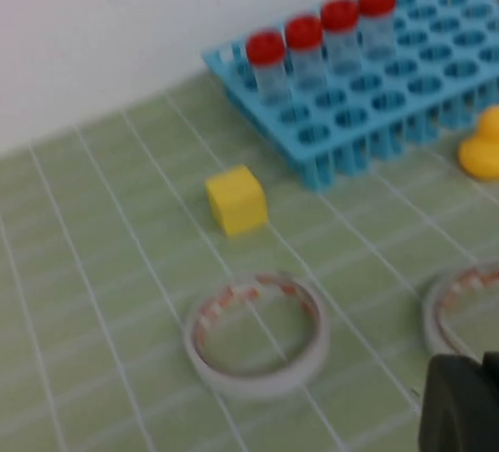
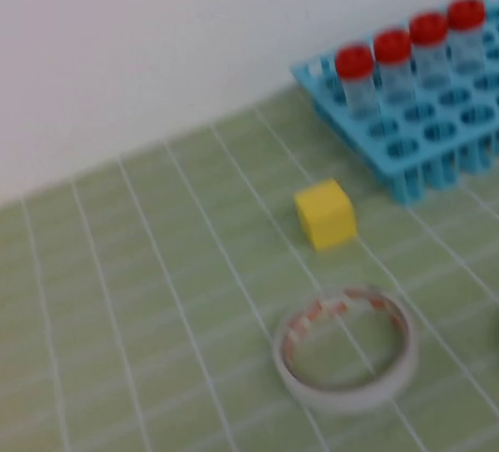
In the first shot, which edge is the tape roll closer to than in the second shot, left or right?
left
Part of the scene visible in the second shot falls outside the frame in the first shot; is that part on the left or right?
left
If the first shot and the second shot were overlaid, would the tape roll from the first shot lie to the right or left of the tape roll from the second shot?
left
